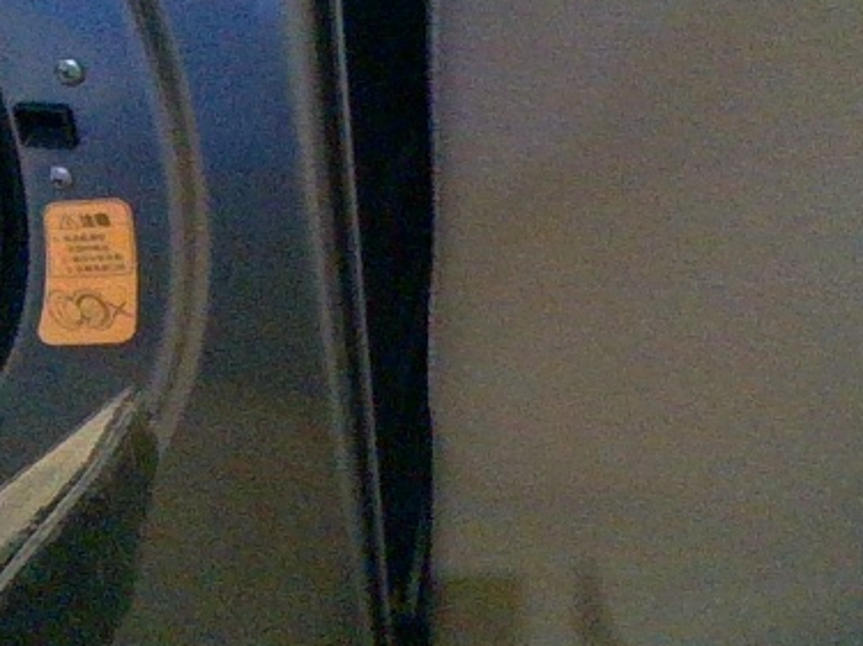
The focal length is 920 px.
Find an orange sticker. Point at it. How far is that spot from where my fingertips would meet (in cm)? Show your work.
Where the fingertips would meet: at (507, 402), depth ≈ 10.0 cm
Orange sticker: at (86, 272), depth ≈ 28.5 cm
Ahead = object depth - fingertip depth = 28.5 - 10.0 = 18.5 cm
Right of the fingertips ≈ -11.7 cm
Down from the fingertips ≈ 0.1 cm
Straight-line distance = √(ahead² + right² + down²) = √(18.5² + (-11.7)² + 0.1²) = 21.9 cm
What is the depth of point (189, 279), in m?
0.281
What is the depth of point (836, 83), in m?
0.246
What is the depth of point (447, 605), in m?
0.375
